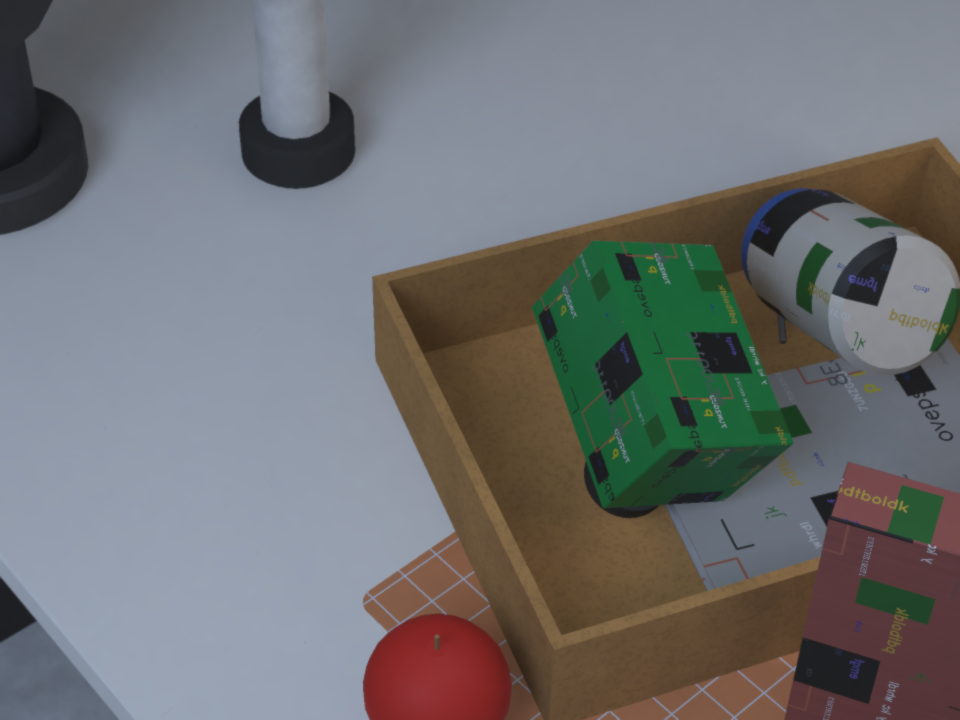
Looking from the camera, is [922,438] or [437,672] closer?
[437,672]

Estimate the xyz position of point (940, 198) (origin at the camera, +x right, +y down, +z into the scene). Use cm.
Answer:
(31.0, -10.9, 130.9)

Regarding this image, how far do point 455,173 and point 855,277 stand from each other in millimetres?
361

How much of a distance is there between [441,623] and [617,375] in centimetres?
17.4

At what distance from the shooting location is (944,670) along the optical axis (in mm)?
991

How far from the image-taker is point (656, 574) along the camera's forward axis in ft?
3.734

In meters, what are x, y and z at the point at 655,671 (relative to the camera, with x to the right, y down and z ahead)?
(0.096, 0.170, 1.064)

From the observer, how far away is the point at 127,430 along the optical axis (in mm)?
1218

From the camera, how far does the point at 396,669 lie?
1.012 metres

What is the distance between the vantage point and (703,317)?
112.1cm

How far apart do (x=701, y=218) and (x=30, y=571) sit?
1.572ft

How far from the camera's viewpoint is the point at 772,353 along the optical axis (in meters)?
1.265

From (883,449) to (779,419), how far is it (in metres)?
0.116

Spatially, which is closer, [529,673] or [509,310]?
[529,673]

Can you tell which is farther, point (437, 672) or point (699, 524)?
point (699, 524)

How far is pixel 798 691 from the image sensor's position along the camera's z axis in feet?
3.440

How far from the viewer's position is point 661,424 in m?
1.058
